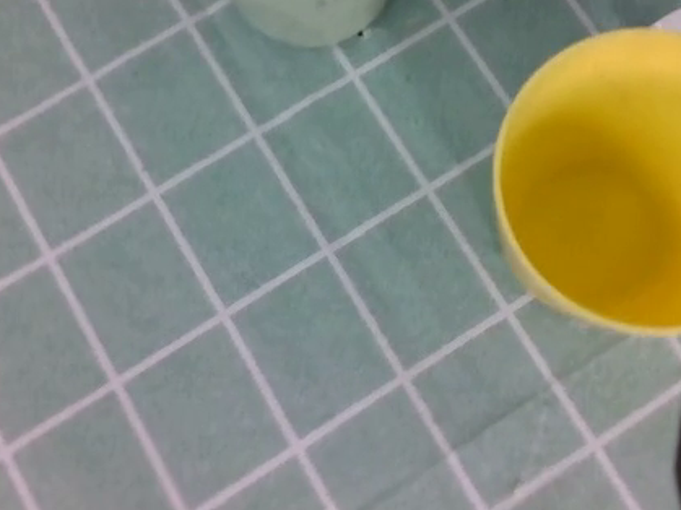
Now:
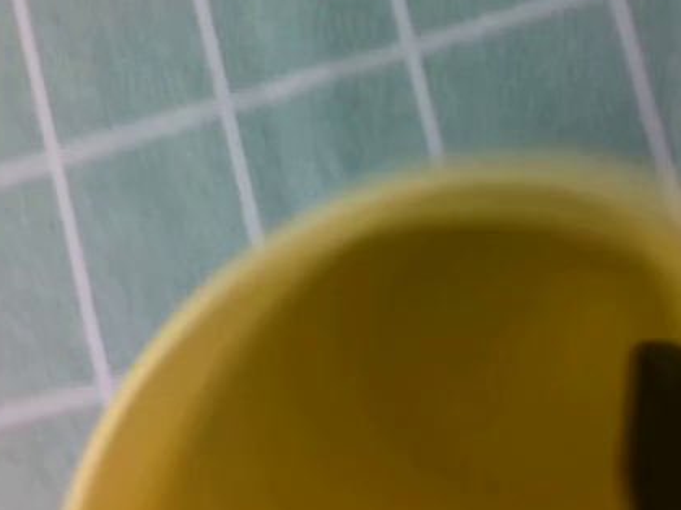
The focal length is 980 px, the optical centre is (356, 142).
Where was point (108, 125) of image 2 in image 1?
out of view
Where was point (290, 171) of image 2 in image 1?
out of view
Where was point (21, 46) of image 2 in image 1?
out of view
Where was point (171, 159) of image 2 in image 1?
out of view
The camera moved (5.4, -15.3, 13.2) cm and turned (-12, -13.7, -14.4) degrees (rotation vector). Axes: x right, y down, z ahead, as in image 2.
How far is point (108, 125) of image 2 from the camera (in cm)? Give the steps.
Match in image 1: out of view, so can't triangulate
Estimated depth ~ 21.8 cm
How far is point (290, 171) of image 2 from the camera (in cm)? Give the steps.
Match in image 1: out of view, so can't triangulate
Estimated depth ~ 20.9 cm
